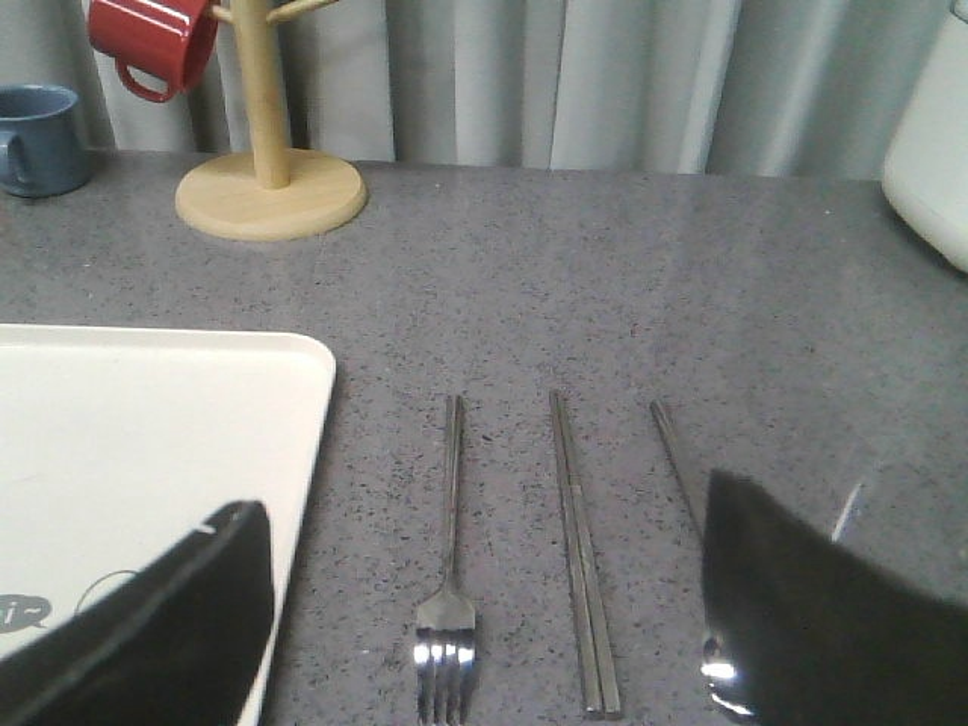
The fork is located 20.4 centimeters from the end effector's fingertips.
